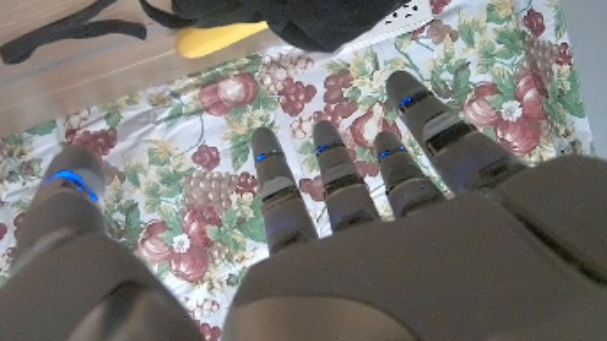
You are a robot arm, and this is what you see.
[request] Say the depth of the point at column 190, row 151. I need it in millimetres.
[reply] I'd estimate 646 millimetres.
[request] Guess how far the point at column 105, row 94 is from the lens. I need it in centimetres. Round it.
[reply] 56 centimetres.
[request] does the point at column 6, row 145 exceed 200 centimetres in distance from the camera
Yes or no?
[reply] No.
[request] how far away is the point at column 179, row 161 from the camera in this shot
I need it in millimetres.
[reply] The depth is 643 millimetres.
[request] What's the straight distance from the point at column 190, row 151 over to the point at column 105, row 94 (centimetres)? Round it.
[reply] It comes to 15 centimetres.
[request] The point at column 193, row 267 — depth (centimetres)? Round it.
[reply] About 68 centimetres from the camera.
